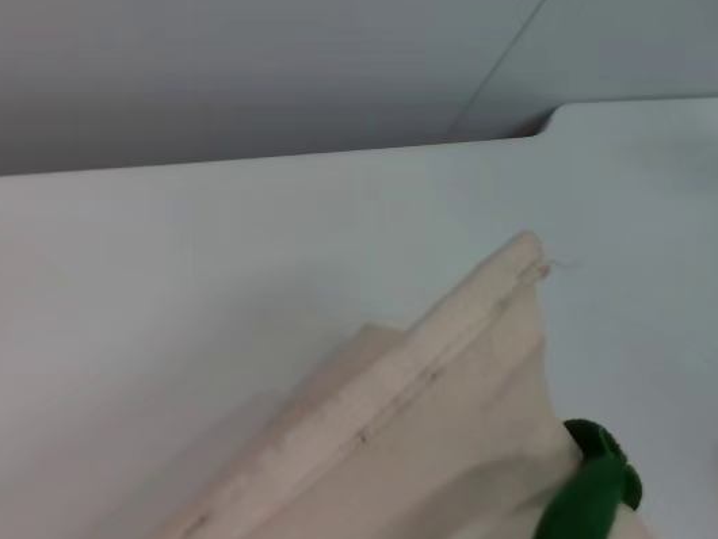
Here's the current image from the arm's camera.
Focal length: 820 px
Find the distance between the point at (50, 79) and the point at (67, 153).
1. 2 cm
2. 1 cm
3. 9 cm
4. 4 cm

4

Which one's further back, the point at (49, 360) or the point at (50, 79)?
1. the point at (50, 79)
2. the point at (49, 360)

1

Depth estimate for the point at (67, 153), please.
1. 15 cm
2. 23 cm
3. 34 cm
4. 10 cm

3

quick q: the point at (249, 199) farther from cam than the point at (398, 144)?
1. No
2. Yes

1

